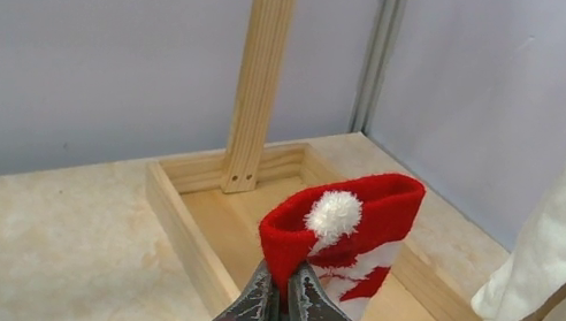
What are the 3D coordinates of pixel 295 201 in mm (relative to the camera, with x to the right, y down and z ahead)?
(3, 11, 136)

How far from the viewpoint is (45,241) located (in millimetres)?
548

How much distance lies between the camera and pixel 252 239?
1.958 ft

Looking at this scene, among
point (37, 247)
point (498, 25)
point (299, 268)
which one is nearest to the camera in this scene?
point (299, 268)

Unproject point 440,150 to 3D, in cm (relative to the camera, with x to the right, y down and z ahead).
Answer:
(25.5, -1.6, 80.3)

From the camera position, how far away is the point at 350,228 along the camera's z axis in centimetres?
14.1

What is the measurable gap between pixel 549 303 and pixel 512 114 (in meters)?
0.484

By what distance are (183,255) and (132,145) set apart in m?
0.291

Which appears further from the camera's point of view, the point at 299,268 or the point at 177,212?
the point at 177,212

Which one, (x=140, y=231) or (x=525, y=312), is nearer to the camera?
(x=525, y=312)

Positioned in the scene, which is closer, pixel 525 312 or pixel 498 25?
pixel 525 312

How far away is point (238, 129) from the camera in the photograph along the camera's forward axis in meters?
0.628

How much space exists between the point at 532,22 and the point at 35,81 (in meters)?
0.651

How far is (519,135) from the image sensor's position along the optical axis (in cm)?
67.7

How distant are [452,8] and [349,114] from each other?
0.892ft

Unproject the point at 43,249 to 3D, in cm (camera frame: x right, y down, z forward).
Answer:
(-25.8, 9.6, 53.8)

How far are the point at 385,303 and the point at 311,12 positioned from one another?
1.560 feet

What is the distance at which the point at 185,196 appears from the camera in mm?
653

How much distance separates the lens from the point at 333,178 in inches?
26.70

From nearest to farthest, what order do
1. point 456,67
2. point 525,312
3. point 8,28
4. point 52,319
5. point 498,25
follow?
point 525,312
point 52,319
point 8,28
point 498,25
point 456,67

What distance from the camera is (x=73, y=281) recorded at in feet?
1.651

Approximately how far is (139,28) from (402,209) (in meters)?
0.612

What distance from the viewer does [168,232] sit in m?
0.578
